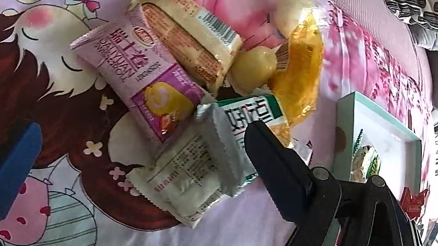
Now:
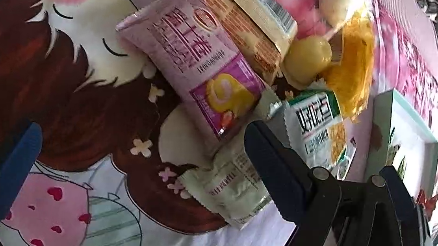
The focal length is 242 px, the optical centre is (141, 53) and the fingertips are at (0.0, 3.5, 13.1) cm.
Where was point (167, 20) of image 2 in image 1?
[110, 38]
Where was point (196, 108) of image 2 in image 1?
[138, 113]
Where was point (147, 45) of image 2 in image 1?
[95, 60]
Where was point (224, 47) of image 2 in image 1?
[160, 60]
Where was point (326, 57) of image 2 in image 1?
[270, 65]
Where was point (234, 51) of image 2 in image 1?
[170, 63]
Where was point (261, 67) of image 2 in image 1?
[203, 77]
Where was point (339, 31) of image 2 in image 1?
[288, 41]
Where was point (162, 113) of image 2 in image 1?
[112, 119]
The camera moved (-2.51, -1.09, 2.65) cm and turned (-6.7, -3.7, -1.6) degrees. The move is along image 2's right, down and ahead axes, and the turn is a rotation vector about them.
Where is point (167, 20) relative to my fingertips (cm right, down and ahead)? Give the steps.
Same point in image 1: (110, 38)
Lens distortion: small
Without the rotation = (110, 38) rotated by (6.7, 3.7, 1.6) degrees = (126, 9)
Parallax in x = 126 - 167 = -41 px
Pixels from centre = 126 - 141 = -15 px
Depth = (focal length · move right - pixels from centre · move ahead) / parallax = (242 · (-2.51) - (-15) · 2.65) / (-41) = (-607.42 - (-39.75)) / (-41) = -567.67 / (-41) = 13.8 cm
Right of the camera = (x - centre x) · depth / focal length = (167 - 141) · 13.8 / 242 = 1.5 cm
Down from the camera = (y - centre y) · depth / focal length = (20 - 53) · 13.8 / 242 = -1.9 cm
Offset = (right, down, depth) - fingertips = (1.5, -1.9, 13.8) - (0.0, 3.5, 13.1) = (1.5, -5.4, 0.7) cm
Would the fingertips close on that exact spot? no
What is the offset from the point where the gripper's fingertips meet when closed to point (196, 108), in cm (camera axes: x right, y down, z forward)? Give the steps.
Same point in image 1: (138, 113)
Lens distortion: small
Without the rotation = (138, 113) rotated by (6.7, 3.7, 1.6) degrees = (152, 84)
Parallax in x = 152 - 196 = -44 px
Pixels from centre = 152 - 141 = 11 px
Depth = (focal length · move right - pixels from centre · move ahead) / parallax = (242 · (-2.51) - 11 · 2.65) / (-44) = (-607.42 - 29.15) / (-44) = -636.57 / (-44) = 14.5 cm
Right of the camera = (x - centre x) · depth / focal length = (196 - 141) · 14.5 / 242 = 3.3 cm
Down from the camera = (y - centre y) · depth / focal length = (108 - 53) · 14.5 / 242 = 3.3 cm
Offset = (right, down, depth) - fingertips = (3.3, 3.3, 14.5) - (0.0, 3.5, 13.1) = (3.3, -0.2, 1.4) cm
Would the fingertips close on that exact spot? maybe
